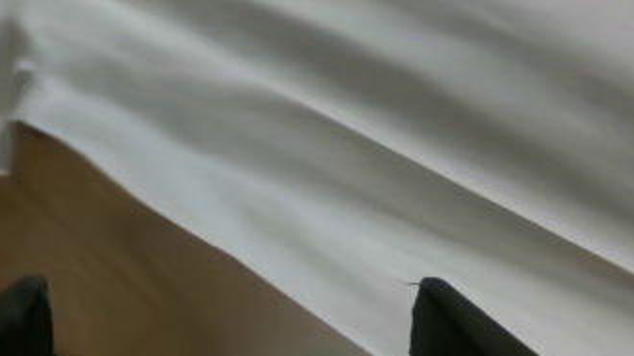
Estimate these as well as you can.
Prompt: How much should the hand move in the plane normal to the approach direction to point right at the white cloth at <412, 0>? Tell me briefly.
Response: Move the gripper 1.5 inches right and 1.3 inches up.

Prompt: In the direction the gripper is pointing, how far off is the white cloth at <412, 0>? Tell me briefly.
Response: The white cloth at <412, 0> is 2.5 inches ahead.

